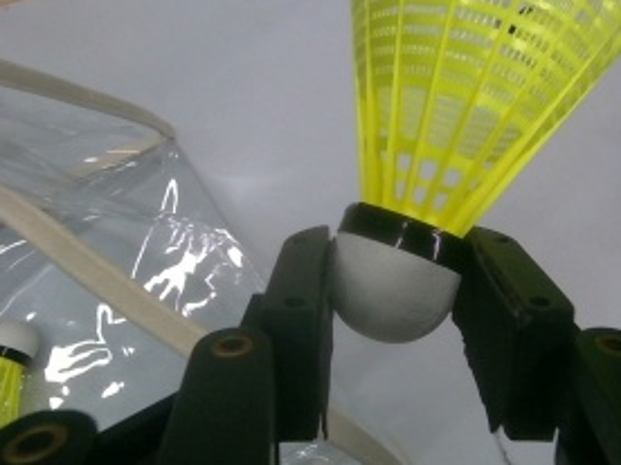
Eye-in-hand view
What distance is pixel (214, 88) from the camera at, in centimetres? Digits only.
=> 36.4
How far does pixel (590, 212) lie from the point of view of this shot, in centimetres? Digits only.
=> 39.6
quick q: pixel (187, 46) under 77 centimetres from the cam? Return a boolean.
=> true
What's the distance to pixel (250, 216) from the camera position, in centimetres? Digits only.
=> 34.4
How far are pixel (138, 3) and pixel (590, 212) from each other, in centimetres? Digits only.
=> 39.4
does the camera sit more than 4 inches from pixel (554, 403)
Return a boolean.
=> false
